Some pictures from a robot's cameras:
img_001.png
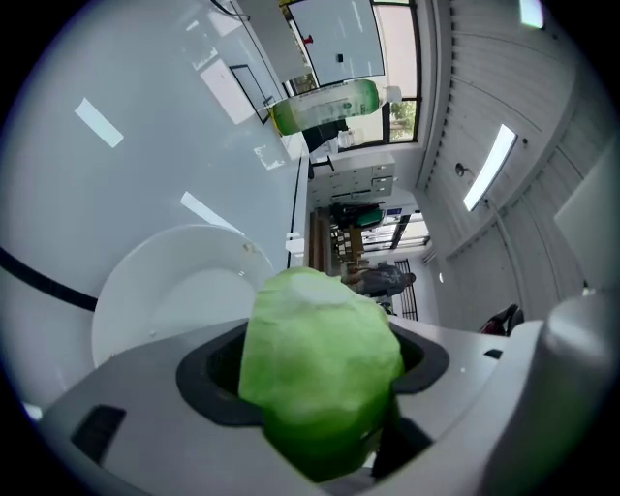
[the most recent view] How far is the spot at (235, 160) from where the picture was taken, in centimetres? 13
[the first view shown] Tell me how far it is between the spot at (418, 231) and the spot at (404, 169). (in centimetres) 313
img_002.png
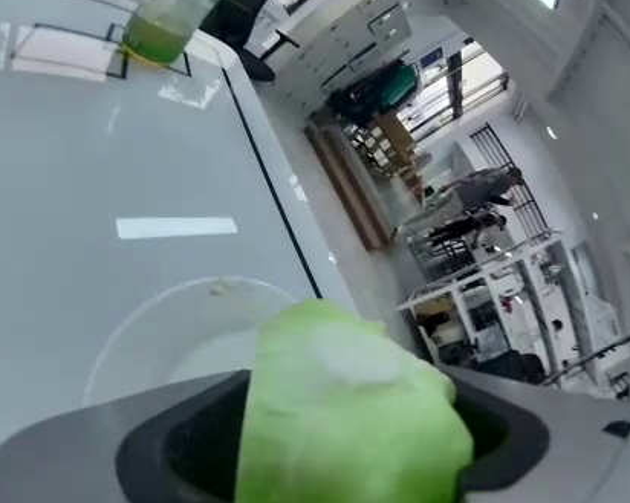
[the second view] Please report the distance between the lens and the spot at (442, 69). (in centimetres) 350
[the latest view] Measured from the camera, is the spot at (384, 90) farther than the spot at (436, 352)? Yes
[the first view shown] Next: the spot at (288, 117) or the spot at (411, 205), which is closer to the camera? spot at (288, 117)
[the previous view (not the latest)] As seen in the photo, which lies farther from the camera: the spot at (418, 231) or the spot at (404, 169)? spot at (418, 231)
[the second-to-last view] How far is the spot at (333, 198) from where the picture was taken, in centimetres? 318
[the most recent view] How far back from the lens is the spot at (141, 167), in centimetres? 13
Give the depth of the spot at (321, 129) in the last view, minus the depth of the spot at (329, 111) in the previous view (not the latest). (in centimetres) 289
